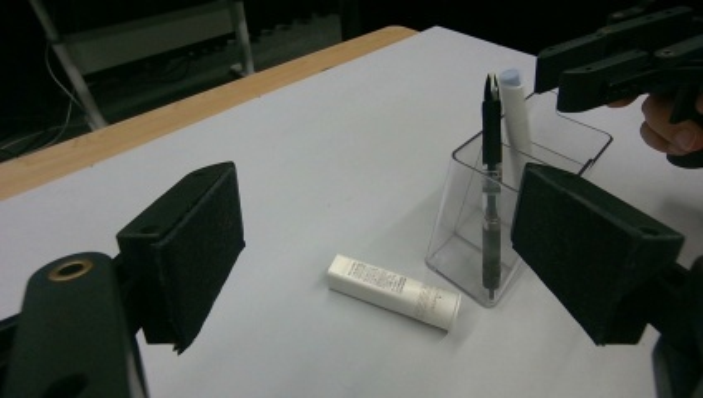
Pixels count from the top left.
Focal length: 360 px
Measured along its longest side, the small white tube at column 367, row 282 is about 3.4 inches.
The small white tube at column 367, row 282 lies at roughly 9.4 inches from the camera.
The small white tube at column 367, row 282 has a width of 0.9 inches.
